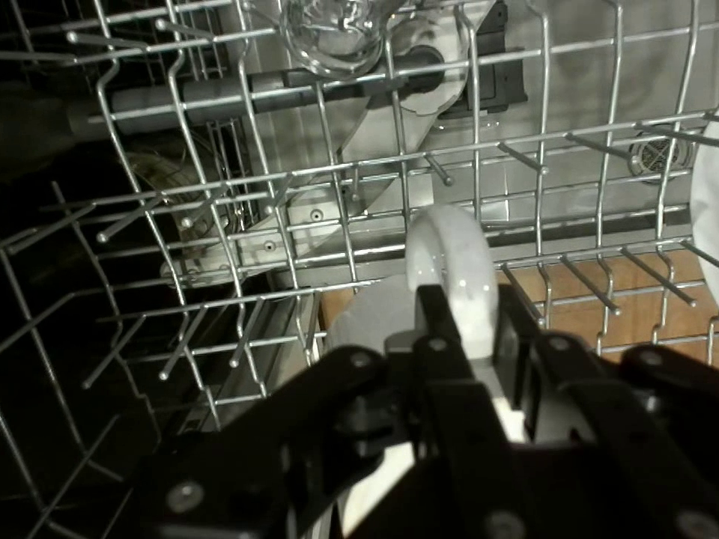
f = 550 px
Let me know the depth of the spot at pixel (594, 369). Answer in centimeters. Answer: Around 11.8 cm
What's the distance between the mug located at (460, 244) and the spot at pixel (304, 148) (centimeters)? Answer: Around 62.4 cm
Which sits further from the lens, the mug located at (460, 244) or the spot at pixel (428, 355)? Answer: The mug located at (460, 244)
